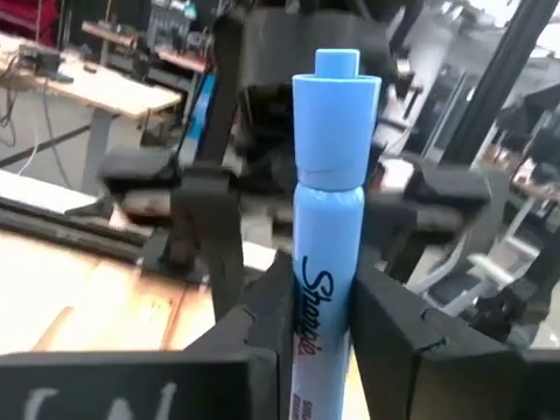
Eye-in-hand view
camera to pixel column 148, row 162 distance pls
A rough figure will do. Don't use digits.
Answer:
Seventeen centimetres.
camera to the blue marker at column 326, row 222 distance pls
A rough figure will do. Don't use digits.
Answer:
Eight centimetres.
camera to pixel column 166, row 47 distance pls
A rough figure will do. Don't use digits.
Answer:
Four hundred one centimetres.
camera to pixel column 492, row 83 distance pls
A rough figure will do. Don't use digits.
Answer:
Fifty-two centimetres.
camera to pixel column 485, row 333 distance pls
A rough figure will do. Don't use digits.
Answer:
Seventy-one centimetres.
